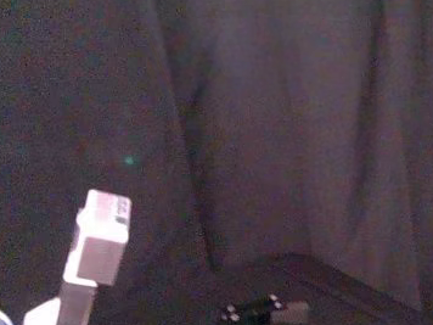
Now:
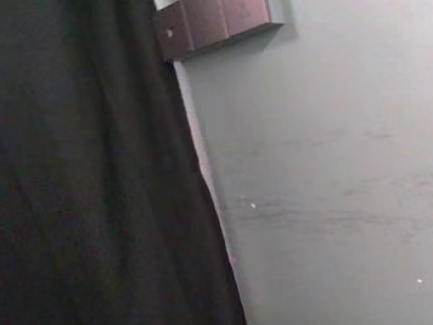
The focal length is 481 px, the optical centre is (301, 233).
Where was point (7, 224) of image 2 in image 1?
[266, 122]
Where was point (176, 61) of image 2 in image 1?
out of view
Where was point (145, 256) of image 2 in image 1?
[383, 179]
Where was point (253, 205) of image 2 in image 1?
out of view
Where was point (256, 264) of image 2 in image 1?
out of view
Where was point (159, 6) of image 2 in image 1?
out of view
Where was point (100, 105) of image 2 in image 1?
[375, 6]
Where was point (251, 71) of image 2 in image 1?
out of view
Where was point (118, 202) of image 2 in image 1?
[370, 117]
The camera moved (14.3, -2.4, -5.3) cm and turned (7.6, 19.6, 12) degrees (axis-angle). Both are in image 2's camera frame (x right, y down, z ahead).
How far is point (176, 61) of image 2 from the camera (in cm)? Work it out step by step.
Same point in image 1: out of view, so can't triangulate
Estimated depth ≈ 91.3 cm
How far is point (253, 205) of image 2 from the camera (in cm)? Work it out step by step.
Same point in image 1: out of view, so can't triangulate
Estimated depth ≈ 93.4 cm
